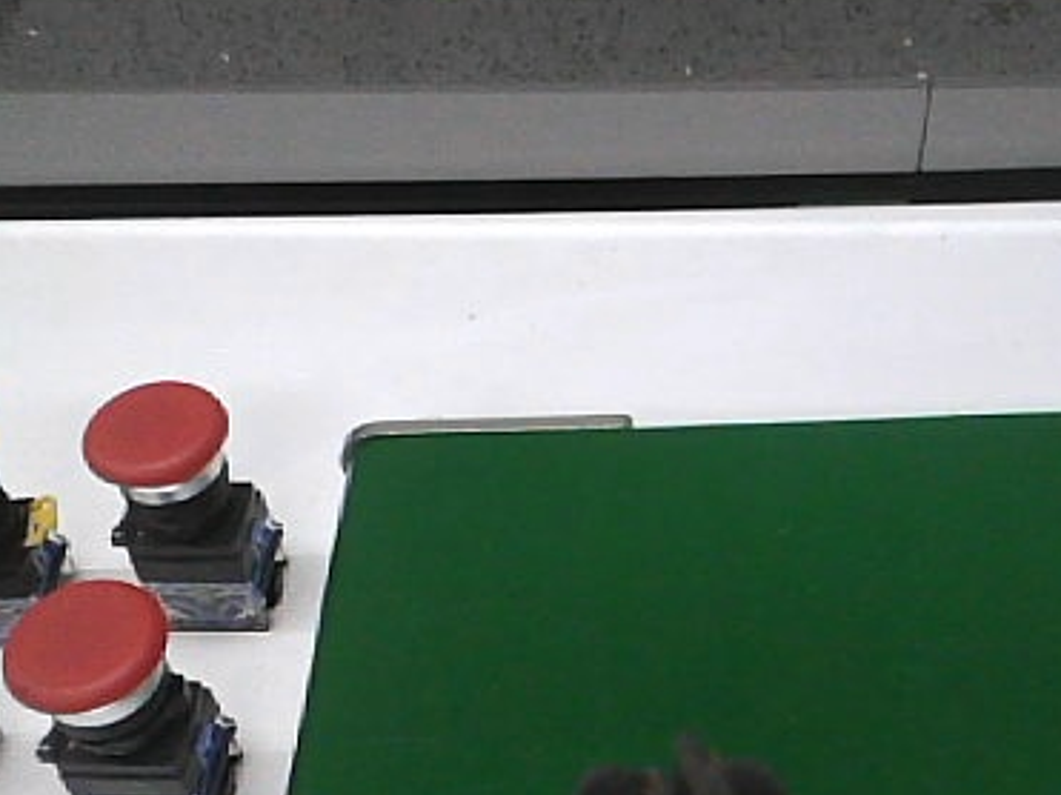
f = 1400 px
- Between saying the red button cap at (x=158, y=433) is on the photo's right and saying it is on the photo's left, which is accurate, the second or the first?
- the second
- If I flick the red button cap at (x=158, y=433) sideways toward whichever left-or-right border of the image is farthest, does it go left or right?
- right
